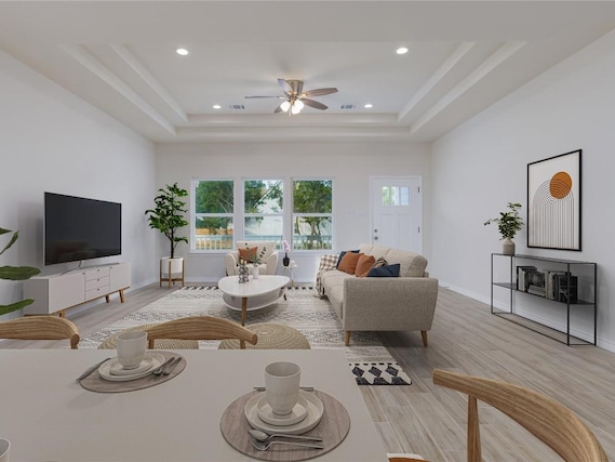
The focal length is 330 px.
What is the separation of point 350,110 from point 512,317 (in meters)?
3.97

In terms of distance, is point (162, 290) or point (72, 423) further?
point (162, 290)

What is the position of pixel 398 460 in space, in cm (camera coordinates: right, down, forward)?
(25, 64, 94)

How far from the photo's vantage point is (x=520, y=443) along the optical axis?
1779 mm

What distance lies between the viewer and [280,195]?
22.3ft

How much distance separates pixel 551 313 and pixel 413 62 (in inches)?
129

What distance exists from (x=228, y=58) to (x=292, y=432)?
4.18 m

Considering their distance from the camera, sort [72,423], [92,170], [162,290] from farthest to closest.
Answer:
[162,290] → [92,170] → [72,423]

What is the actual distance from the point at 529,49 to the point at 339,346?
11.1 ft

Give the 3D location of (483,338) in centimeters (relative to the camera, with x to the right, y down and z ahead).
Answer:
(174, 106, 337)

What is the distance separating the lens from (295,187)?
6823mm

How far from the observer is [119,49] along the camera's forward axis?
353 cm

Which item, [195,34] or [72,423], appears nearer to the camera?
[72,423]

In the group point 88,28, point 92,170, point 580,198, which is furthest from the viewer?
point 92,170

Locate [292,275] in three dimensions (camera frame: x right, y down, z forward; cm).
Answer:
(-29, 83, 624)

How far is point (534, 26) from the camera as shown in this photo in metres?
2.93

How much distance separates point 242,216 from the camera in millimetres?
6761

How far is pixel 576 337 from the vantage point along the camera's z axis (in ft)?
11.2

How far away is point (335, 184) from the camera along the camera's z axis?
22.2ft

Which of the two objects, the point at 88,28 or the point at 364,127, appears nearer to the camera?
the point at 88,28

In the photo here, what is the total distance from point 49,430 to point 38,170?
404 centimetres

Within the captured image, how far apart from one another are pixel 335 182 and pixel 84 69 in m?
4.45

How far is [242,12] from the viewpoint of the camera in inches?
105
